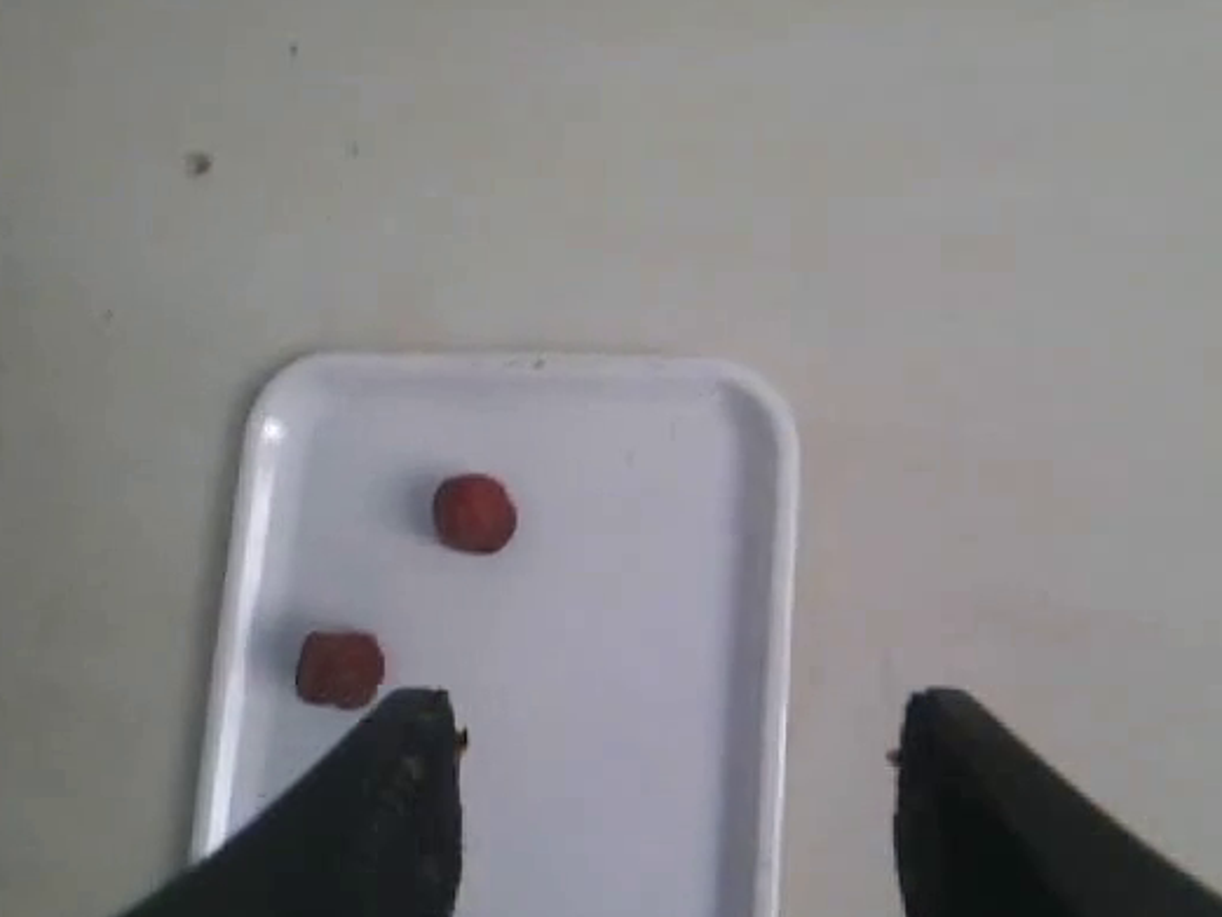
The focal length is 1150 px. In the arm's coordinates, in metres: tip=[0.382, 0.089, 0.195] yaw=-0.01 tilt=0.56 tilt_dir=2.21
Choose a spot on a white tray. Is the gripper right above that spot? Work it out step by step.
White tray: pixel (608, 655)
Where the gripper would land: (935, 637)
Error right in the image ≈ -0.097 m
Error up in the image ≈ -0.010 m
Image right, in the arm's axes = (cos(yaw), sin(yaw)) = (cos(-0.01), sin(-0.01)) = (1.000, -0.010)
Image up, in the arm's axes = (-sin(yaw), cos(yaw)) = (0.010, 1.000)
Move = error right × image right + error up × image up = -0.097 × (1.000, -0.010) + (-0.010) × (0.010, 1.000) = (-0.097, -0.009) m
Goal = tip + move = (0.382, 0.089) + (-0.097, -0.009) = (0.285, 0.080) m
Distance to move = √((-0.097)² + (-0.009)²) = 0.097 m
Lined up (within 0.02 m)? 0.097 ≥ 0.02, so no
